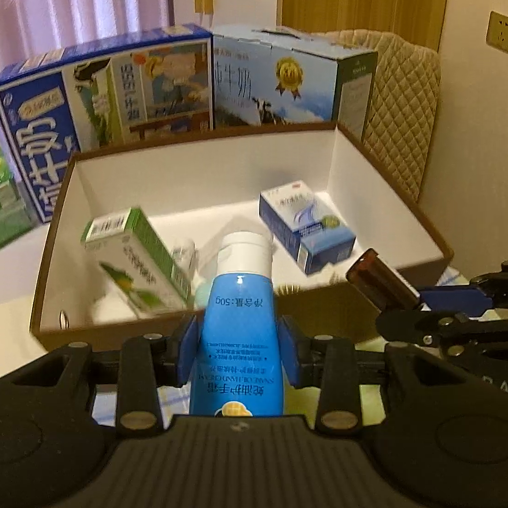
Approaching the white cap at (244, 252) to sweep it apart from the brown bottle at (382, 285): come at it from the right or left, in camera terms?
right
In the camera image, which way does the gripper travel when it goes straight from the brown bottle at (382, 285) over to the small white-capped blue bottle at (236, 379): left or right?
left
